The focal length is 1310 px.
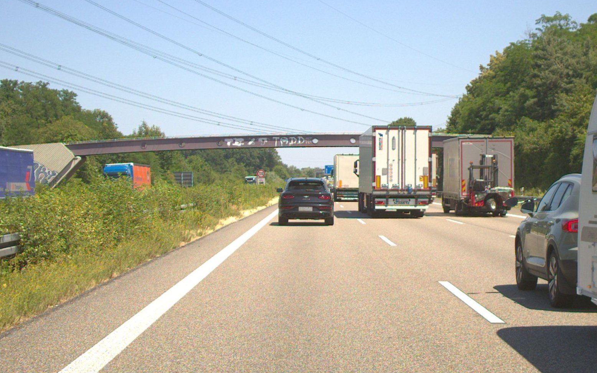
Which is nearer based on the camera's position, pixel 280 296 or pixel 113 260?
pixel 280 296

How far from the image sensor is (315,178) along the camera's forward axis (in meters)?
45.7

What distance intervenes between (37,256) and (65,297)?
3.73 metres

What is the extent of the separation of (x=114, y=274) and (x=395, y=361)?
31.8 feet

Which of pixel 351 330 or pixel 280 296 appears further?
pixel 280 296

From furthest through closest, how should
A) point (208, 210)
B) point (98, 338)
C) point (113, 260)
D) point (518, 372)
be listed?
1. point (208, 210)
2. point (113, 260)
3. point (98, 338)
4. point (518, 372)

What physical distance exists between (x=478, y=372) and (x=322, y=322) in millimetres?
4019

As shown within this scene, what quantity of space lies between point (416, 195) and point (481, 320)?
4240 centimetres

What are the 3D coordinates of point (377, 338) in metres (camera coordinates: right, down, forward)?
(0.78, 1.48, 12.90)

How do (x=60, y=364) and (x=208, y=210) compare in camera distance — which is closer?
(x=60, y=364)

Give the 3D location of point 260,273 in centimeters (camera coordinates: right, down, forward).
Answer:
(-63, 143, 2187)

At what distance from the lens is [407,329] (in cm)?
1372

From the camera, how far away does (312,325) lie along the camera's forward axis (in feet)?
45.6

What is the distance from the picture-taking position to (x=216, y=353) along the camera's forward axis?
38.3 ft

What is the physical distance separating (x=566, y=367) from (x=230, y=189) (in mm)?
46408

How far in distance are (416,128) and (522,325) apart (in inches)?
1649

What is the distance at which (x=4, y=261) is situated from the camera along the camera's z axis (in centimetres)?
1709

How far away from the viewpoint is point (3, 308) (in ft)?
45.6

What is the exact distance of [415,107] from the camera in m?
55.8

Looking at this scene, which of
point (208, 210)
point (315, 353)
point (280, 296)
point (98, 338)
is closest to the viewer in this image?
point (315, 353)

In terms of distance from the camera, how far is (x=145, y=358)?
37.3 ft

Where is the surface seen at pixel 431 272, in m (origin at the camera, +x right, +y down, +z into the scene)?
(2.24, 1.44, 22.09)

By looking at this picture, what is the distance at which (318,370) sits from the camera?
1065 cm
